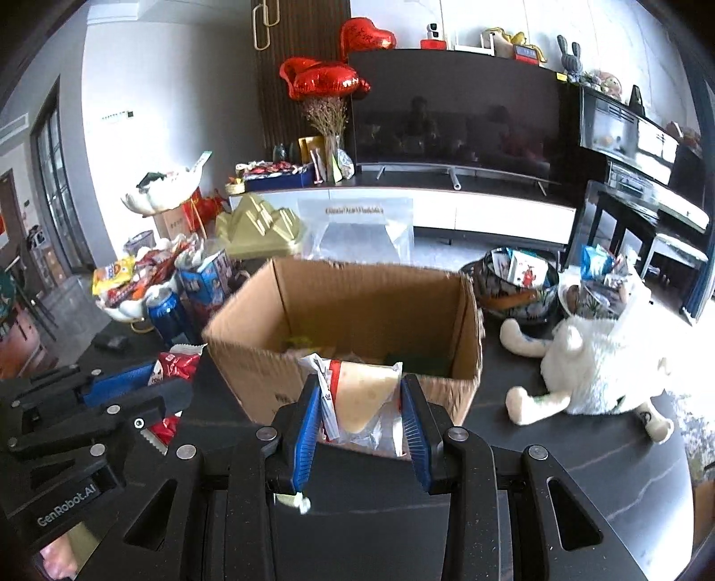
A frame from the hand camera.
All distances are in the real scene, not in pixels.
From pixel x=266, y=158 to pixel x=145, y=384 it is 189.3 cm.
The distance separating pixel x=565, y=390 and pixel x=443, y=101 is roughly 147.7 cm.
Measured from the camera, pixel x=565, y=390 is 26.4 cm away.
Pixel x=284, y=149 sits 149.9 cm from the camera.
